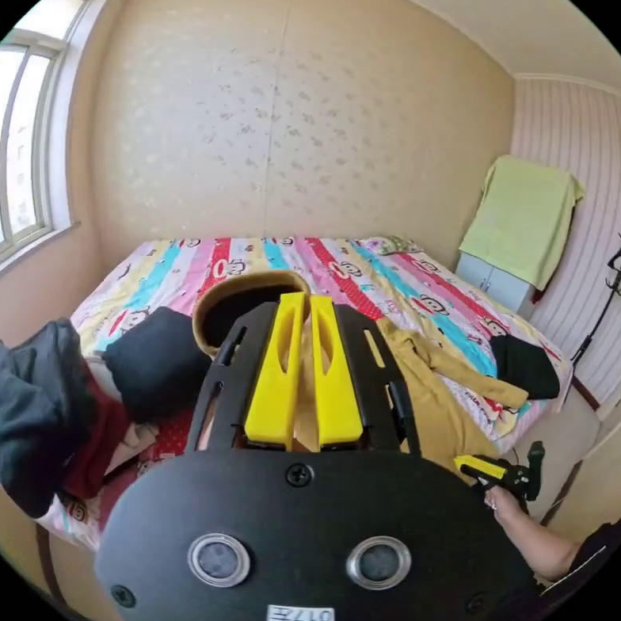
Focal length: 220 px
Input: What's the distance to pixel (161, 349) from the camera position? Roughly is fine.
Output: 17in
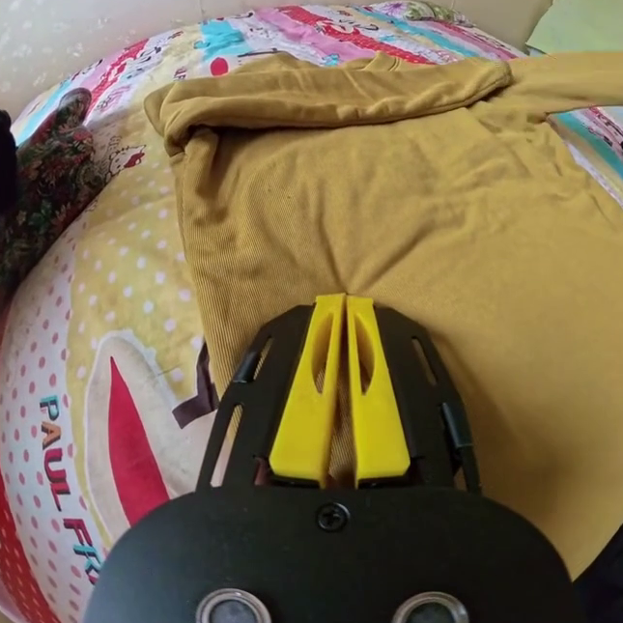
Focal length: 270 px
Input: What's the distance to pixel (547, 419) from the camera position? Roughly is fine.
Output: 4in
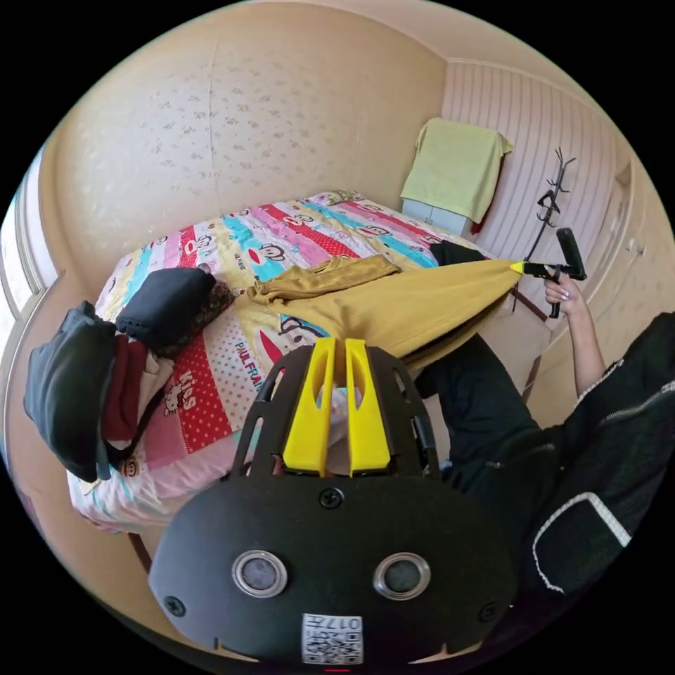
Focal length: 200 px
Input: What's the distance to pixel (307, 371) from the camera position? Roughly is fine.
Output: 4in
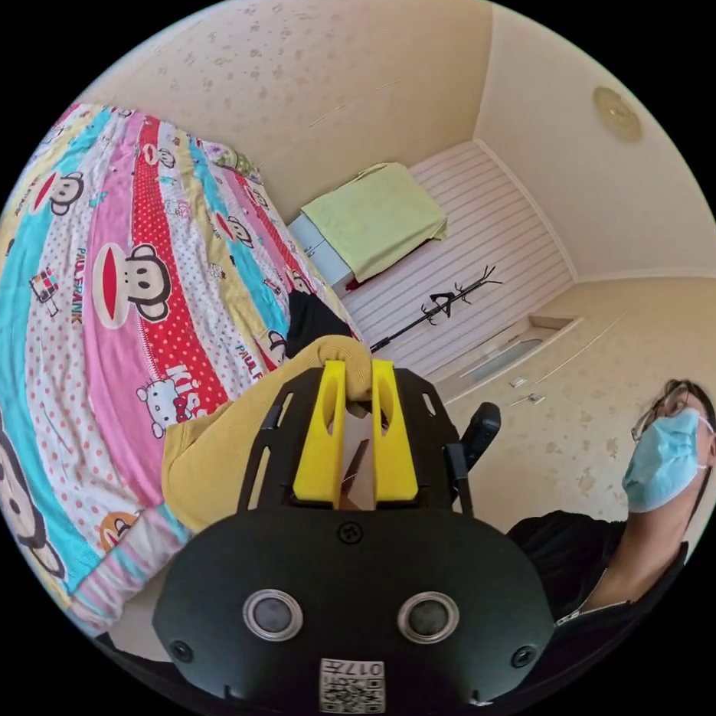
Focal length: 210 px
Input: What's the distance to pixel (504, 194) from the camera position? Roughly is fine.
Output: 69in
